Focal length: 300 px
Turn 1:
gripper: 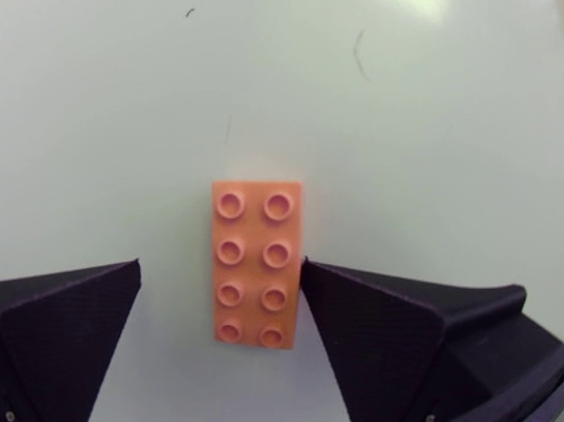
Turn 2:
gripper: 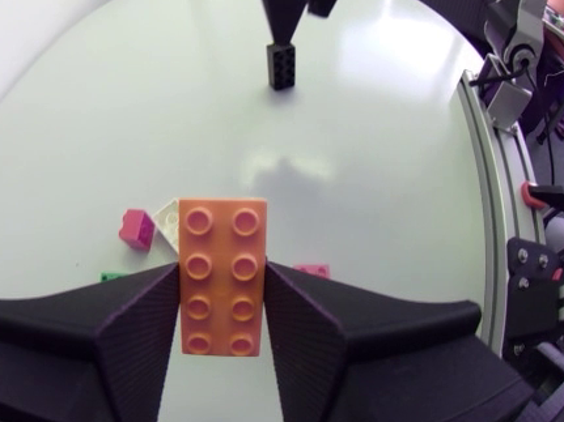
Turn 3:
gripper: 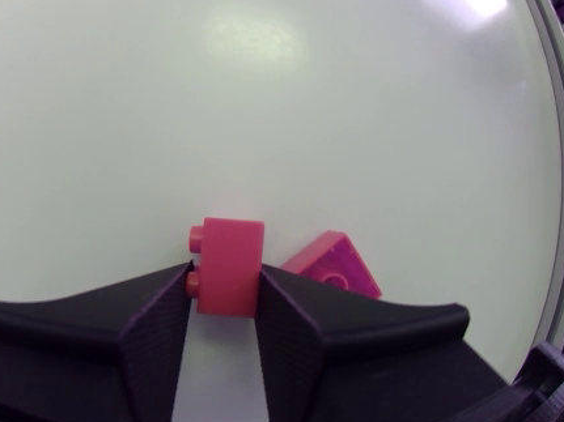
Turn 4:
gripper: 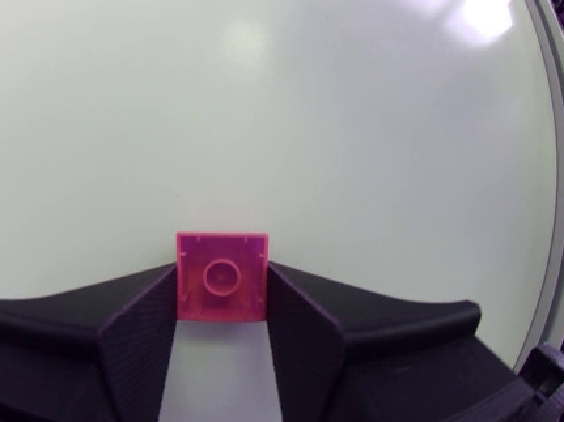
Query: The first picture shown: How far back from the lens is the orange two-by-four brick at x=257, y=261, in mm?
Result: around 102 millimeters
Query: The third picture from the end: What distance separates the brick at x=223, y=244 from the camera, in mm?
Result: around 102 millimeters
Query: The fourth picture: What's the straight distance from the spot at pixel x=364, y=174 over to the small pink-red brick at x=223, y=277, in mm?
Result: around 78 millimeters
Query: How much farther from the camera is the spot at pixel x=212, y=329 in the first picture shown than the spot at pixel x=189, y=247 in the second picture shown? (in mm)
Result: 27 millimeters
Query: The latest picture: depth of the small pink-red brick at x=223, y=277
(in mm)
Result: around 96 millimeters
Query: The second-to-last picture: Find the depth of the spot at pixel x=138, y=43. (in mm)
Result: around 114 millimeters
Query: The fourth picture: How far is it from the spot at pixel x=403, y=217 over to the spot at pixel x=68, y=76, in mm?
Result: around 180 millimeters
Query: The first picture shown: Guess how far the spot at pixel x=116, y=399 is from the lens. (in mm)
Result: around 143 millimeters
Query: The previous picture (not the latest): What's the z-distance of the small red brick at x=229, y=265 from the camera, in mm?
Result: around 105 millimeters
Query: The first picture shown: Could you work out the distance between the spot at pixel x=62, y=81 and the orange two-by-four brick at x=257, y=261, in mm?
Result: around 143 millimeters
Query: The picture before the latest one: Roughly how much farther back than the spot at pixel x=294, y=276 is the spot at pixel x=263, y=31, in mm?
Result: around 28 millimeters
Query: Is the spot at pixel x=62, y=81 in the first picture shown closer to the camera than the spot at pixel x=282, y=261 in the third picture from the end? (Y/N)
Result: Y
